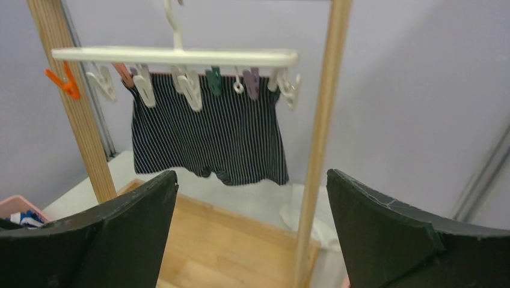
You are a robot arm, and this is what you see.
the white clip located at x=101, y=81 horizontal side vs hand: Left
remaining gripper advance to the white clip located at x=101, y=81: 0.23 metres
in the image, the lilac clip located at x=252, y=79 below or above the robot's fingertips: Above
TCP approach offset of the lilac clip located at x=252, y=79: 0.25 metres
